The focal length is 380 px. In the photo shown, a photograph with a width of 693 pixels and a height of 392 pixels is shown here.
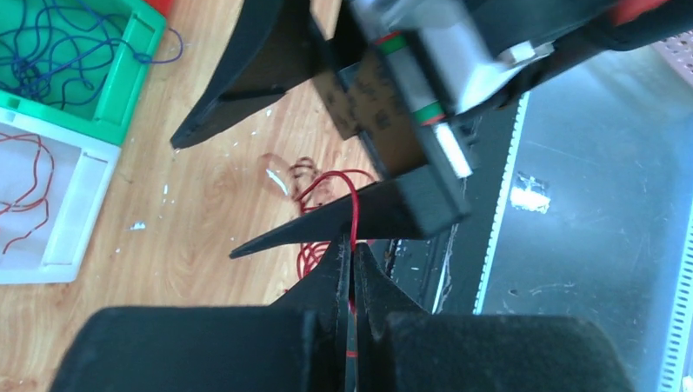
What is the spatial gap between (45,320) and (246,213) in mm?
198

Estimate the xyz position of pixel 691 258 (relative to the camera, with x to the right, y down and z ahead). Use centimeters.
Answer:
(53.6, 9.7, 56.5)

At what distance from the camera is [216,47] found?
376 millimetres

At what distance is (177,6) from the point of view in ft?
1.201

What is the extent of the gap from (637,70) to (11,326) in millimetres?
800

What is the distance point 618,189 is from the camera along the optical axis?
0.522 meters

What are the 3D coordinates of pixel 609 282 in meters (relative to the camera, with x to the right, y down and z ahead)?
(0.371, 0.122, 0.517)

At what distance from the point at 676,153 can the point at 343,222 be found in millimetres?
651

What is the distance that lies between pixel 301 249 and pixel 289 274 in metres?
0.029

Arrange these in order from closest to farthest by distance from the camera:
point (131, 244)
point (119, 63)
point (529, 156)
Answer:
point (119, 63), point (131, 244), point (529, 156)

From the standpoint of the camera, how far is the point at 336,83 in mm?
163

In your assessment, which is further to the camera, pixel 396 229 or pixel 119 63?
pixel 119 63

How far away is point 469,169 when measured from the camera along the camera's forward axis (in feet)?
0.392

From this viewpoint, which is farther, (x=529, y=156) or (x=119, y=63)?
(x=529, y=156)

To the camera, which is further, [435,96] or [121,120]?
[121,120]

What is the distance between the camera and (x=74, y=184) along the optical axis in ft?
0.994

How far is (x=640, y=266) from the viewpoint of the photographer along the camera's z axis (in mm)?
534

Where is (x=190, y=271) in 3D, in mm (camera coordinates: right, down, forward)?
(-153, 74, 369)

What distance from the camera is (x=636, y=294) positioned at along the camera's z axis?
1.745 ft

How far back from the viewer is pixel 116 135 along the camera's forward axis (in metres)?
0.319

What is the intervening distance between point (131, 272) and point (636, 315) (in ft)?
2.163

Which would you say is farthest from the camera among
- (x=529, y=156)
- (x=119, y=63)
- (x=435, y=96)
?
(x=529, y=156)

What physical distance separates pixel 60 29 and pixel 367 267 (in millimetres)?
376
